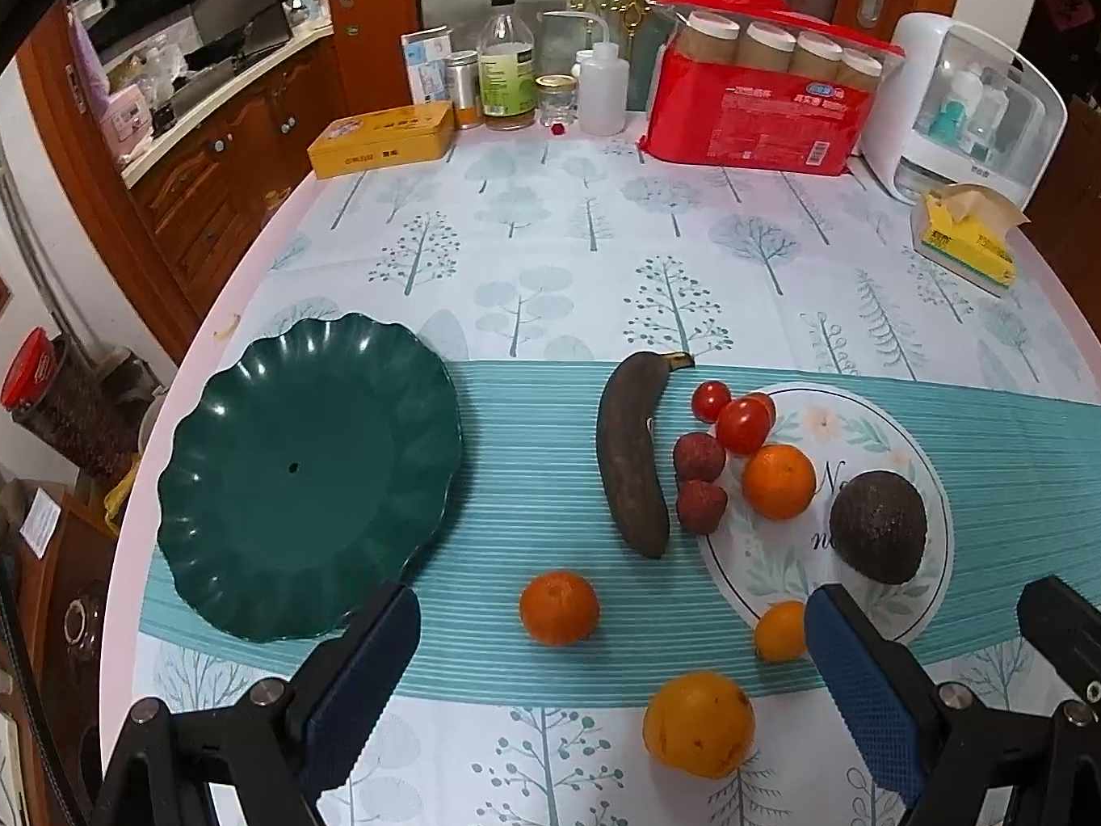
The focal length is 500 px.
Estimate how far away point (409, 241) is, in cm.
41.7
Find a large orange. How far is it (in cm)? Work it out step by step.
Pixel: (777, 475)
Opposite edges: (779, 444), (779, 519)
Span in the image = 519 - 444 = 75 px
Actual span ≈ 4.4 cm
Distance from the camera = focal length * actual span / span in the image = 500 * 4.4 / 75 = 29.3 cm
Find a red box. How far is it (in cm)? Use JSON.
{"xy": [710, 114], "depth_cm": 44.7}
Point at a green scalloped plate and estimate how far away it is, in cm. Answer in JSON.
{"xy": [310, 471], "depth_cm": 28.5}
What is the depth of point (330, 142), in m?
0.459
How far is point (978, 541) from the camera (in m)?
0.293
